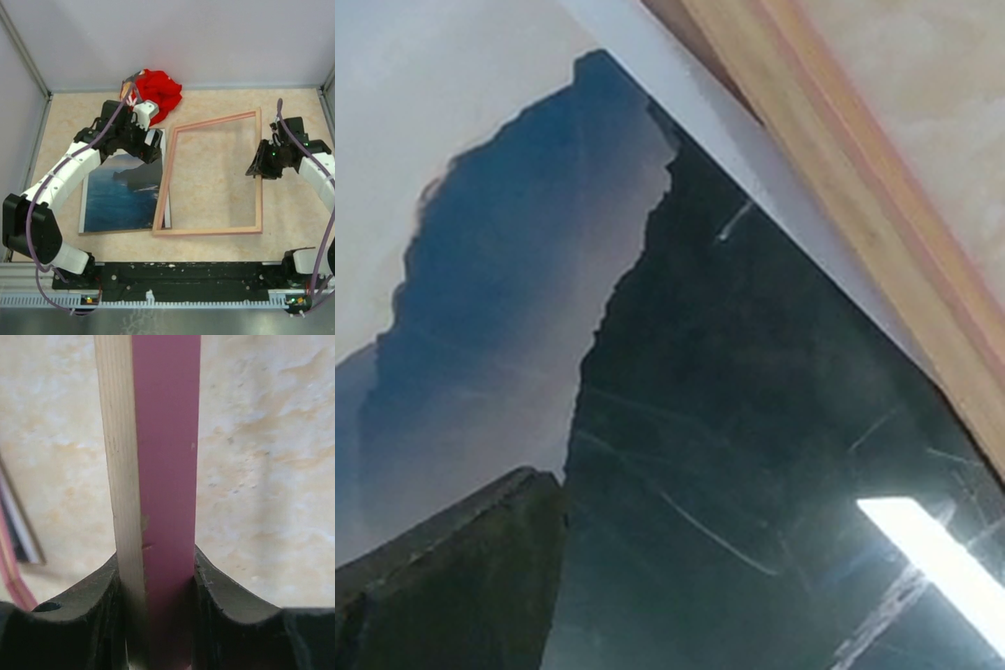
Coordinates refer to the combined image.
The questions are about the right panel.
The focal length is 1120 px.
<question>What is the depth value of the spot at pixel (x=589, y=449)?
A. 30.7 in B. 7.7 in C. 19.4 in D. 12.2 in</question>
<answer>D.</answer>
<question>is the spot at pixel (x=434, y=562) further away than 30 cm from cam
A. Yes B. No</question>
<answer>B.</answer>
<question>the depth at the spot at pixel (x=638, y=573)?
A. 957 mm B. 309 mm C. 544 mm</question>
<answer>B.</answer>
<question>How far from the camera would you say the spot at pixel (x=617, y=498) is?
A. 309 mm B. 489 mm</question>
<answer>A.</answer>
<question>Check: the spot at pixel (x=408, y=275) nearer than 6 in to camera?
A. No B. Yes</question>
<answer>A.</answer>
